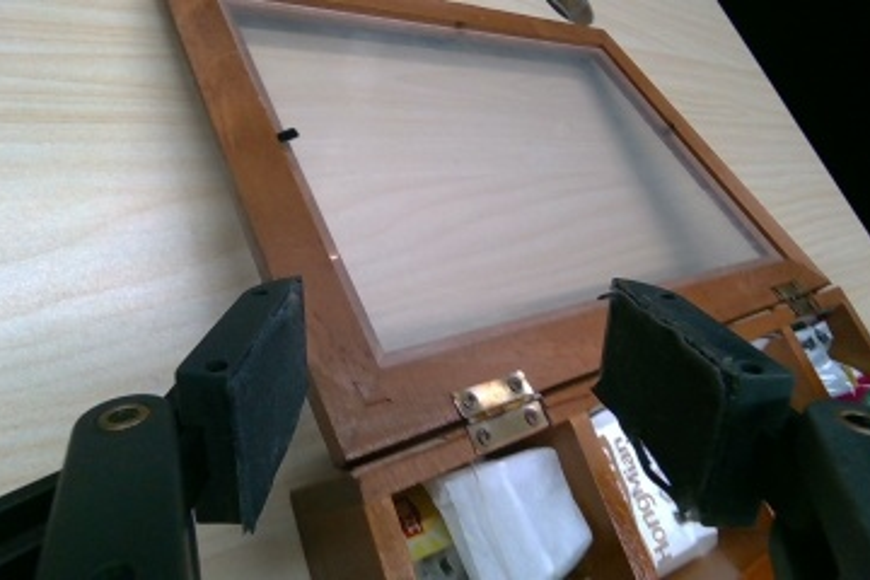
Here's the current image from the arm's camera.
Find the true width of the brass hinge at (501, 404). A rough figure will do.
I'd put it at 15 mm.
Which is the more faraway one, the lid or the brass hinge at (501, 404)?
The farther one is the lid.
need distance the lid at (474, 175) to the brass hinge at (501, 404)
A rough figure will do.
Estimated: 134 mm.
